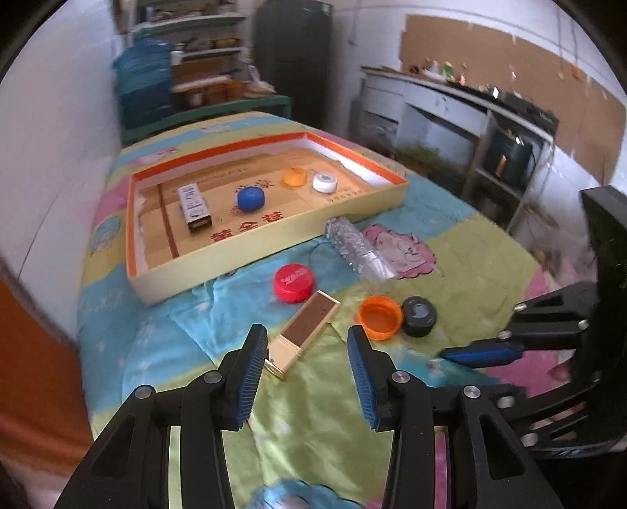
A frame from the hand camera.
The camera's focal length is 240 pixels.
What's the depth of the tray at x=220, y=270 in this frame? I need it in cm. 18.1
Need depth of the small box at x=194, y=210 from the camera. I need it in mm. 224
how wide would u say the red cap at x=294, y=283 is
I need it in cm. 3.2
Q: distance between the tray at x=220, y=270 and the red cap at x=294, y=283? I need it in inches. 2.4
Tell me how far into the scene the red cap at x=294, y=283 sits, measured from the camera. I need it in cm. 17.3
